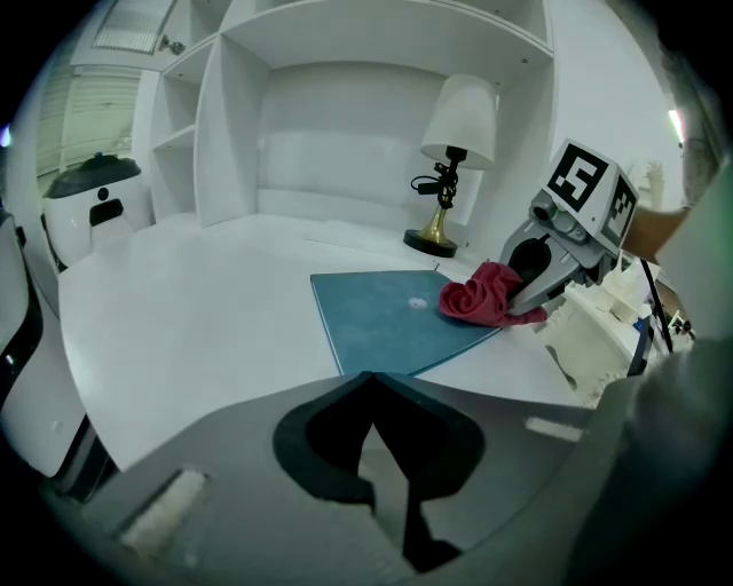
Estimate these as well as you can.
Can you tell me whether the surface at (x=478, y=223) or the surface at (x=280, y=373) is closer to the camera?
the surface at (x=280, y=373)
i need the depth for the surface at (x=285, y=321)
13.9 centimetres
Checking: how far is the surface at (x=423, y=307) from my camera right now?
18.6 centimetres
